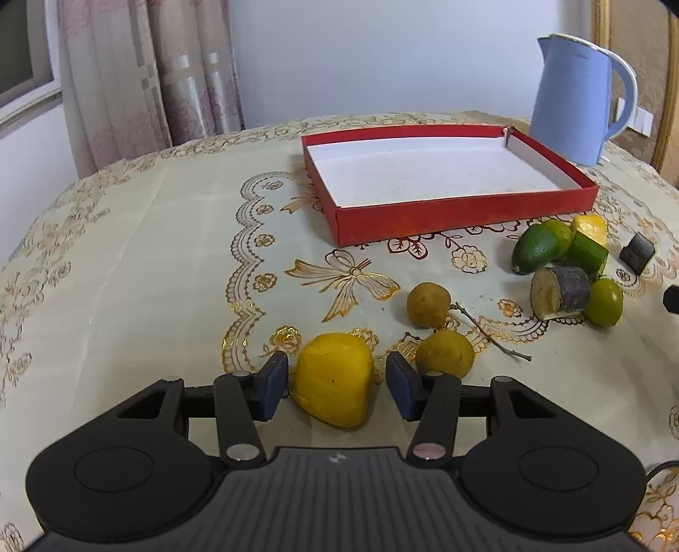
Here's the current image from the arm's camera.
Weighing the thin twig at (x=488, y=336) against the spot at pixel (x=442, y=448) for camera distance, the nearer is the spot at pixel (x=442, y=448).
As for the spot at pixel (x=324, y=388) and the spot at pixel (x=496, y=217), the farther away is the spot at pixel (x=496, y=217).
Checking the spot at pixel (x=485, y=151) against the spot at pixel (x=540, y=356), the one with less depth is the spot at pixel (x=540, y=356).
